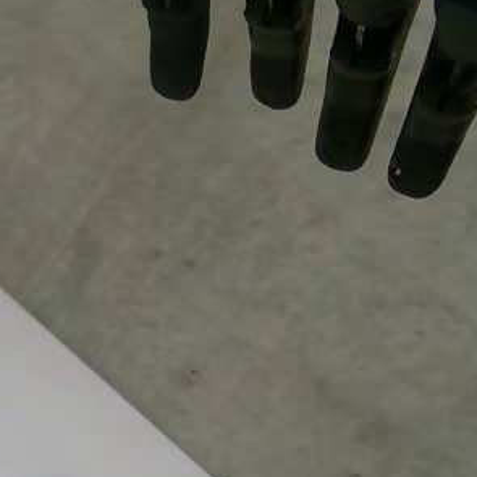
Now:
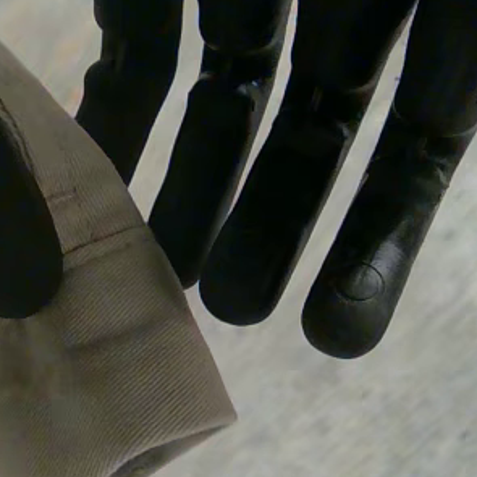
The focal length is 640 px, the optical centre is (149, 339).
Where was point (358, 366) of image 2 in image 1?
hidden
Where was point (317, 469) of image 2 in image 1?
[388, 238]
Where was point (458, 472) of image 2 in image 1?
out of view
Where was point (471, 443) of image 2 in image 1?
out of view
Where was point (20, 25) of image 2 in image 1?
out of view
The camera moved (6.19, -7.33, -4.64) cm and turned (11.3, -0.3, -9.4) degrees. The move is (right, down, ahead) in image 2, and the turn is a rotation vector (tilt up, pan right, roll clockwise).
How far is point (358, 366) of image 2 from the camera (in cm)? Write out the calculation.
Same point in image 1: hidden, so can't triangulate
Depth by eye ≈ 65.9 cm
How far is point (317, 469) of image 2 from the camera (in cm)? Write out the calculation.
Same point in image 1: (388, 238)
Lens distortion: small
With the camera's turn undone = (388, 238) rotated by (-11.3, 0.3, 9.4) degrees = (393, 405)
Shift in x = 393 − 317 = 76 px
Pixels from centre = 393 − 149 = 244 px
Depth = (focal length × move right − pixels from centre × move ahead) / shift = (640 × 6.19 − 244 × (-4.64)) / 76 = (3961.6 − (-1132.16)) / 76 = 5093.76 / 76 = 67.0 cm
